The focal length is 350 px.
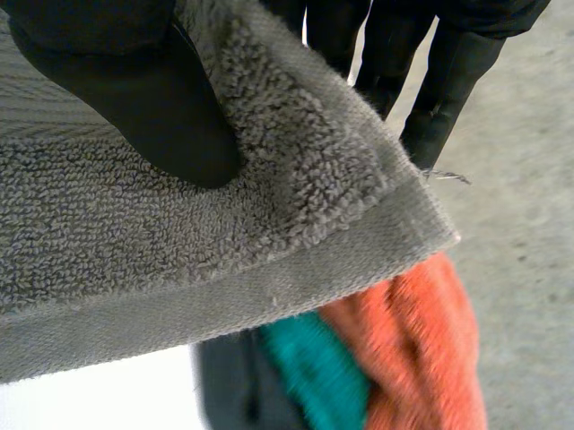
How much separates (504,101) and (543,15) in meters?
0.11

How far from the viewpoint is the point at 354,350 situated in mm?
197

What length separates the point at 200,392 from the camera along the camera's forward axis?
22.0 centimetres

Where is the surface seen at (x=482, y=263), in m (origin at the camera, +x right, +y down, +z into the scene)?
(0.321, 0.084, 0.568)

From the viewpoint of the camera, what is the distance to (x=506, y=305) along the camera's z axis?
56.9cm

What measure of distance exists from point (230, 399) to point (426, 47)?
1.703 ft

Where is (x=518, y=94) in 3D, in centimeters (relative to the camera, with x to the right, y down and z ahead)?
(32.2, -16.2, 48.0)

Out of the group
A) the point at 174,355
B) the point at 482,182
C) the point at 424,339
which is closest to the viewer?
the point at 424,339

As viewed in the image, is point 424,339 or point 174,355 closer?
point 424,339

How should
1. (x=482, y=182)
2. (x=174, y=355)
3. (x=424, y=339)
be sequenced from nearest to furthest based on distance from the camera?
(x=424, y=339)
(x=174, y=355)
(x=482, y=182)

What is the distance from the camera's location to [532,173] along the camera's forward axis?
1.639ft

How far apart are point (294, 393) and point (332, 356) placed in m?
0.04

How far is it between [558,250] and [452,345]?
479mm

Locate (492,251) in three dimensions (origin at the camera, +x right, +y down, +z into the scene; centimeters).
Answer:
(33.0, 6.2, 55.4)

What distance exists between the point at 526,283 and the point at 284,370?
0.50 meters

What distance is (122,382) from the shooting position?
0.18m

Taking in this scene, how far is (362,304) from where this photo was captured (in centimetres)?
16.3

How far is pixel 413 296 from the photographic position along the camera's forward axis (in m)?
0.15

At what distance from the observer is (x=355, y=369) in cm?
20.4

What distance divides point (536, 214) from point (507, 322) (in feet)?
0.62

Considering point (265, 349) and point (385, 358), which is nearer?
point (385, 358)

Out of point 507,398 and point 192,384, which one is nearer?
point 192,384

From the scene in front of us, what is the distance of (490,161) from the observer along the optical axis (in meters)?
0.52
